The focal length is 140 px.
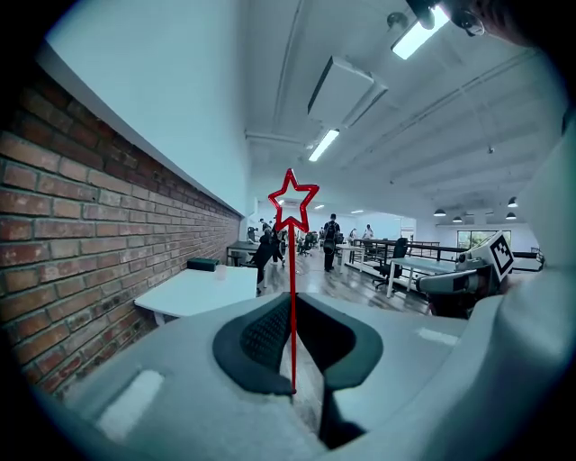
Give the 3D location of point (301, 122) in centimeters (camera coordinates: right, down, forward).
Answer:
(25.0, -213.6, 233.0)

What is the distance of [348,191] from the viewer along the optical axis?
3.98 m

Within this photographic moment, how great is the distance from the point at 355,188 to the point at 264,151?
292.0cm

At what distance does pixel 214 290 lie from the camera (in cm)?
71.8

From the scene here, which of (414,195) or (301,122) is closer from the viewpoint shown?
(301,122)

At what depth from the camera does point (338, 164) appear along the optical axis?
382.4 cm

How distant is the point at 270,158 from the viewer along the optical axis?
3486mm

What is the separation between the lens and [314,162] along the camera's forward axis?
374.3cm

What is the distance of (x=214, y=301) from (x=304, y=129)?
3217mm

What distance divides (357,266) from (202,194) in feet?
14.80

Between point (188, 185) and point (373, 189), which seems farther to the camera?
point (373, 189)

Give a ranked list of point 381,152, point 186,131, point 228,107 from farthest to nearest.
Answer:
point 381,152 > point 228,107 > point 186,131

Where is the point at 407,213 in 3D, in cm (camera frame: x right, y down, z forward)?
(430.6, -54.5, 405.1)

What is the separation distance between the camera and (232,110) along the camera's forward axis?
3.853ft

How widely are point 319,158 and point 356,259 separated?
3.60 meters

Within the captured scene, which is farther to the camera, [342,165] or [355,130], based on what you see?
[342,165]

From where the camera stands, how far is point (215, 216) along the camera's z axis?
1654mm

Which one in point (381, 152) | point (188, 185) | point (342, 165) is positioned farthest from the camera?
point (342, 165)

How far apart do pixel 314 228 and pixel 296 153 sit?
7.994 feet

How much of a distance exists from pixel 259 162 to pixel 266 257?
2.89m

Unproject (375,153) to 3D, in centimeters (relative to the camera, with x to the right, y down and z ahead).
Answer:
(233.4, -204.1, 304.7)

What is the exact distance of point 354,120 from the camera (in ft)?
5.34

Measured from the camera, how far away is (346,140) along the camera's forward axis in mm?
2766
